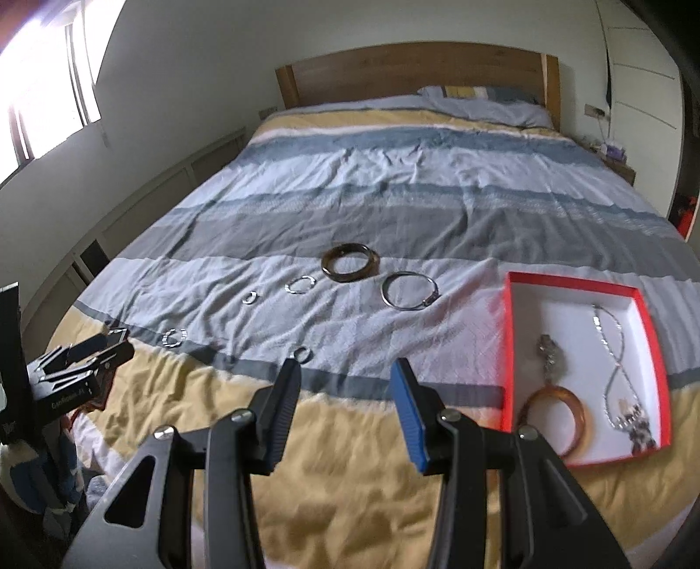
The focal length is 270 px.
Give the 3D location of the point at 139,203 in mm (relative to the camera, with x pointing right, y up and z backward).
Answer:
(-1151, 505, -1097)

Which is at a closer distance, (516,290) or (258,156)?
(516,290)

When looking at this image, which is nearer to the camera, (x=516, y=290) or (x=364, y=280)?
(x=516, y=290)

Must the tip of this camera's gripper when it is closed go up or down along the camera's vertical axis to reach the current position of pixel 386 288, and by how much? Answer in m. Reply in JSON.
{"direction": "up", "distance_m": 0.044}

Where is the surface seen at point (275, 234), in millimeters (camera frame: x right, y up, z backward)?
(-131, 109, -474)

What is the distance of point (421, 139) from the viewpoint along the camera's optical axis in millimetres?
805

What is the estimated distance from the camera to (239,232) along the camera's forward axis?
0.51 meters

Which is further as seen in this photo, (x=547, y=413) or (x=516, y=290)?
(x=516, y=290)

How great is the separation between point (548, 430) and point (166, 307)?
538mm

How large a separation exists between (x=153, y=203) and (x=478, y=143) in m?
1.64

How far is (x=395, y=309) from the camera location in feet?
0.99

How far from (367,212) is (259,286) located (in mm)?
231

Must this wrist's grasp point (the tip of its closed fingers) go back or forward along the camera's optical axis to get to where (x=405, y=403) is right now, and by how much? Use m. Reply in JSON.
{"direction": "back", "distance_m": 0.035}

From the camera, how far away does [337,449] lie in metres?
0.20

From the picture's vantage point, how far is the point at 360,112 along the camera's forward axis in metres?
1.15

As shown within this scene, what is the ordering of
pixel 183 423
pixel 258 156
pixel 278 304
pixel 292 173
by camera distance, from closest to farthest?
pixel 183 423
pixel 278 304
pixel 292 173
pixel 258 156

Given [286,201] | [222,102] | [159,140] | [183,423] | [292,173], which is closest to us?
[183,423]

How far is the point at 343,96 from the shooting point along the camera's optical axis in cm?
138.9

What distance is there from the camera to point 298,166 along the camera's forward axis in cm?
78.2

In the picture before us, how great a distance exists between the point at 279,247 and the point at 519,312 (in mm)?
372

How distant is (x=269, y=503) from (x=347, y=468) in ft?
0.24

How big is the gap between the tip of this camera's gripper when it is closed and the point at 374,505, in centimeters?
12.9

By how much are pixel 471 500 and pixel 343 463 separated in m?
0.17

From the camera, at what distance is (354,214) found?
47.0 cm

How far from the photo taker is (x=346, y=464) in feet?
0.62

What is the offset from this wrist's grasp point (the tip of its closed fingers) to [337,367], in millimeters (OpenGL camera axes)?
(-11, -36, -132)

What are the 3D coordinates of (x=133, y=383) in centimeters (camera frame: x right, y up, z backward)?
(-30.7, -12.8, -28.0)
